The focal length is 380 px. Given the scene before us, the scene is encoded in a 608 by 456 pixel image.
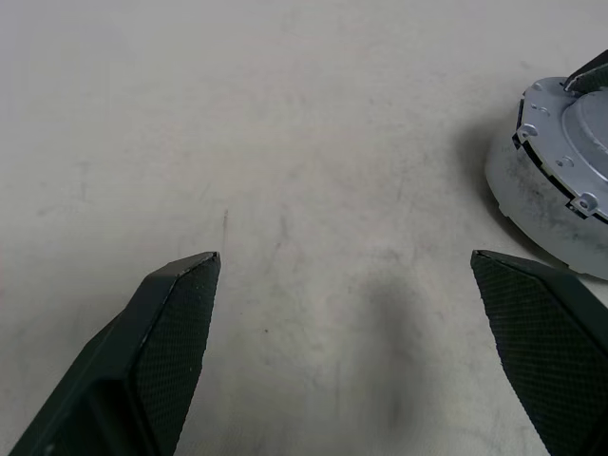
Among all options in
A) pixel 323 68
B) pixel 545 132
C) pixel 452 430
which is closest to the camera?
pixel 452 430

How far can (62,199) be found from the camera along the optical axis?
0.138m

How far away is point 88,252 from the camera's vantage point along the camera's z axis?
0.421 feet

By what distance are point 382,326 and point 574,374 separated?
0.229 feet

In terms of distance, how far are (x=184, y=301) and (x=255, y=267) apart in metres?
0.059

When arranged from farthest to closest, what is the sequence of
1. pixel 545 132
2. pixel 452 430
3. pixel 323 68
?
pixel 323 68 > pixel 545 132 > pixel 452 430

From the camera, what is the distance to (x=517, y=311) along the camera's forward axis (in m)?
0.081

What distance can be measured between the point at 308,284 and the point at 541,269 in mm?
75

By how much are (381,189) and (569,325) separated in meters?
0.107

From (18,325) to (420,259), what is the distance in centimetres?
13.6

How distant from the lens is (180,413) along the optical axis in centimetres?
7.3

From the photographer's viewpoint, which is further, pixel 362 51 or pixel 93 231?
pixel 362 51

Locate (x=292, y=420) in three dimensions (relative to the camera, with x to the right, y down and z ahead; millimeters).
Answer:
(-4, 56, 109)

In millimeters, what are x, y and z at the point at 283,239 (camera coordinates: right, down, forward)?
(-8, 4, 143)

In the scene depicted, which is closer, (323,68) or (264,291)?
(264,291)

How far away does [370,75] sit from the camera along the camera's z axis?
0.691 feet

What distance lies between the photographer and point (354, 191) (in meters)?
0.162

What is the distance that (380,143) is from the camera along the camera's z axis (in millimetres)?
181

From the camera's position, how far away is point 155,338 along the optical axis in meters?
0.063

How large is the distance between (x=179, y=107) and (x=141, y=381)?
145 millimetres

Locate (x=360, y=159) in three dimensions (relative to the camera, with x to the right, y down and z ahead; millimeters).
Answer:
(26, -32, 174)

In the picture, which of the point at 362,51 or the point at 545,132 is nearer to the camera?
the point at 545,132

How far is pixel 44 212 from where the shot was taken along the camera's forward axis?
13.4 centimetres
